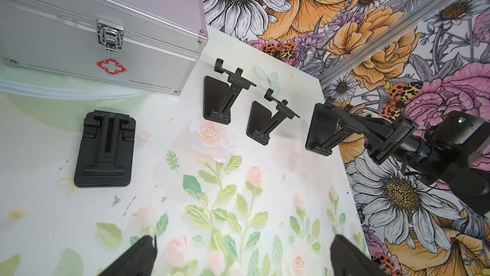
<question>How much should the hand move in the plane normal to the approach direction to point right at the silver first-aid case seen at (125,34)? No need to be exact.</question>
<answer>17 centimeters left, then 10 centimeters up</answer>
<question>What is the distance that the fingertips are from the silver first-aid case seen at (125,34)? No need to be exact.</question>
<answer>30 centimeters</answer>
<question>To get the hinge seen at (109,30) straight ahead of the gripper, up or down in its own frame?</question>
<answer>up</answer>
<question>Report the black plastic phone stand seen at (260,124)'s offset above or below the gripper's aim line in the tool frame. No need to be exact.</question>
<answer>11 centimeters down</answer>
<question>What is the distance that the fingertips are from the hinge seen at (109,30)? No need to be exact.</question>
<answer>30 centimeters</answer>
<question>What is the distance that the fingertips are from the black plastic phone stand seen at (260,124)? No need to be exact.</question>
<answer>45 centimeters</answer>
